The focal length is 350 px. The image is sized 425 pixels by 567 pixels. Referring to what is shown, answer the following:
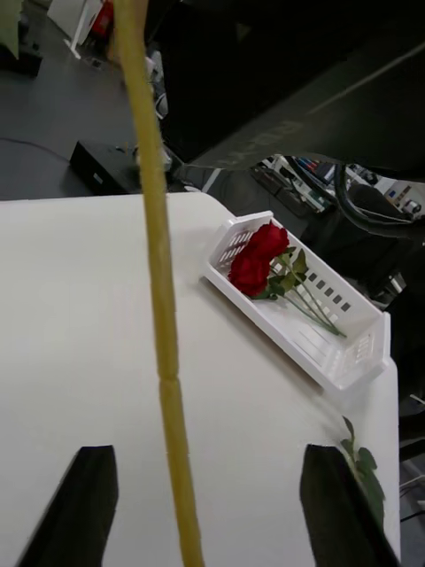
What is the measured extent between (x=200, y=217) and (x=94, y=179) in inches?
60.61

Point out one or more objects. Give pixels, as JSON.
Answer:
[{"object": "stem", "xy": [155, 265]}]

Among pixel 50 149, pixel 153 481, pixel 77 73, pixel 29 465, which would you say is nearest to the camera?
pixel 29 465

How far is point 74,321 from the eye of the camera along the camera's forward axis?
0.423m

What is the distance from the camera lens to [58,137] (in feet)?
8.101

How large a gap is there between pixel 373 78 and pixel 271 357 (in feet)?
1.858

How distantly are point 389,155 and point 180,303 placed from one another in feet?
1.565

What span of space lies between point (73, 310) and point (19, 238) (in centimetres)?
13.5

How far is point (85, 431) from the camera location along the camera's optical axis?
334 millimetres

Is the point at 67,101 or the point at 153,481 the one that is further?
the point at 67,101

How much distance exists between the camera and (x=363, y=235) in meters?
1.939

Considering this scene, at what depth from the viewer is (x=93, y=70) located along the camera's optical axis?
169.10 inches

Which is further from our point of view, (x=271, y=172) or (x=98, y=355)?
(x=271, y=172)

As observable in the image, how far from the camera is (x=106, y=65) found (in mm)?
4843

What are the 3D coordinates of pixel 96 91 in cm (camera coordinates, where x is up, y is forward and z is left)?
(209.2, 374.4, 124.6)

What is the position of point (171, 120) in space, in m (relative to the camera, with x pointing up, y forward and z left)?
(0.050, 0.106, 0.012)

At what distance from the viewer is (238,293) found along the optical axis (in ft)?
2.034

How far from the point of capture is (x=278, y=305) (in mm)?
745
